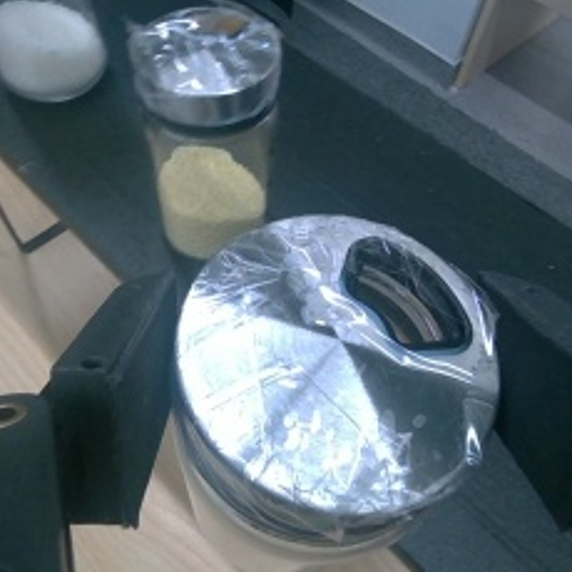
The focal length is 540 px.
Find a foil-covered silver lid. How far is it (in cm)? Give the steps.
Pixel: (332, 361)
Edge pixels: (175, 392), (498, 392)
Size in the image = 498 - 175 = 323 px
Real size ≈ 5.2 cm
Distance from the camera = focal length × real size / size in the image = 540 × 5.2 / 323 = 8.7 cm
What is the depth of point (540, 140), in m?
1.793
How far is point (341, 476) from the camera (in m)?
0.078
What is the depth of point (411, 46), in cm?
189.4
